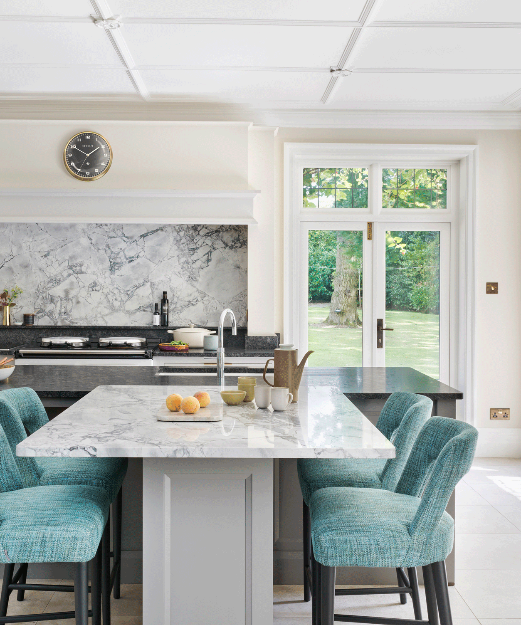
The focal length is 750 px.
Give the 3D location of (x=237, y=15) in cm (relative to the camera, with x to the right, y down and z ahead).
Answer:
(-12, -150, 391)

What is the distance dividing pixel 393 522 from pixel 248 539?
0.43m

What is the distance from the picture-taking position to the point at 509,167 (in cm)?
609

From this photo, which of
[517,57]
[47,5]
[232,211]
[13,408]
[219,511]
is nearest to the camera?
[219,511]

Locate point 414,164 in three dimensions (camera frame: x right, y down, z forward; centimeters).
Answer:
(123, -118, 622)

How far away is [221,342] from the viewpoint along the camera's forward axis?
337cm

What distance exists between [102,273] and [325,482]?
3.89 metres

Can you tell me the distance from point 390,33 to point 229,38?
0.87 m

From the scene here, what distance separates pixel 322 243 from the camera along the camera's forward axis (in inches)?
245

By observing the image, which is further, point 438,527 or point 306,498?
point 306,498

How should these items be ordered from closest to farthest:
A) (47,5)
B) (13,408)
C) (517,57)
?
1. (13,408)
2. (47,5)
3. (517,57)

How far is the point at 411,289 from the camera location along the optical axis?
20.6ft

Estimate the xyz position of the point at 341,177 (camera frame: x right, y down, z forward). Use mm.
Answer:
(644, -1086, 6216)

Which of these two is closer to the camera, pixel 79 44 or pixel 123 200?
pixel 79 44

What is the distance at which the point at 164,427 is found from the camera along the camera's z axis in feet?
7.37

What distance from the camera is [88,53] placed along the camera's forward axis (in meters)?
4.45

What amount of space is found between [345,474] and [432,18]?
2.50 meters

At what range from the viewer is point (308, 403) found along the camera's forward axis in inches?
110

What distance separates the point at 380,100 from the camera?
5.62 m

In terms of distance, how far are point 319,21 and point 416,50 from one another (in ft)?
2.57

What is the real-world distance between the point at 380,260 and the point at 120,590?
151 inches

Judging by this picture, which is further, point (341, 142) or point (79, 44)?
point (341, 142)

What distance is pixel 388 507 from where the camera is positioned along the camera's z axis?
7.60 ft
